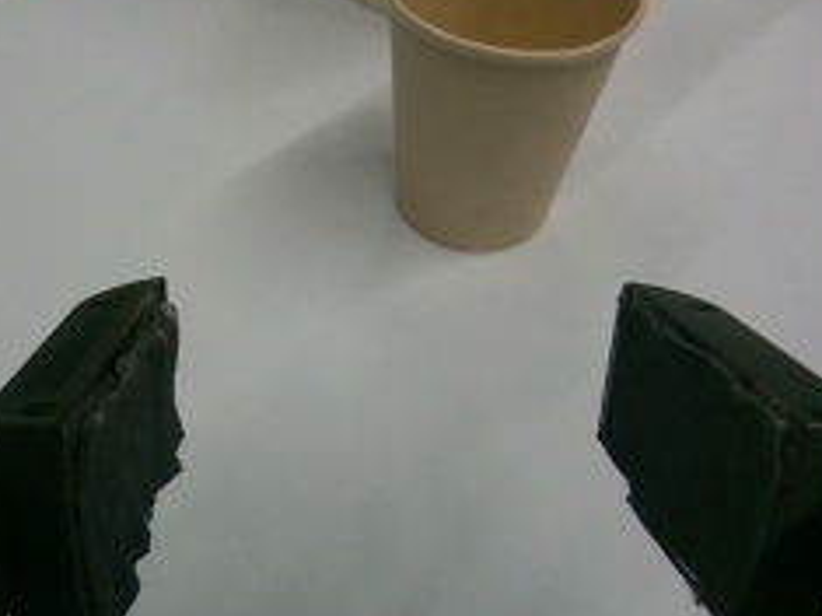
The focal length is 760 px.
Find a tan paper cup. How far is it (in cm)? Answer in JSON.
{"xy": [515, 1], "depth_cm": 24.8}
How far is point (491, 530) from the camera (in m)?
0.195
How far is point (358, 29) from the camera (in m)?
0.346
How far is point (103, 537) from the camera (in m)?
0.076
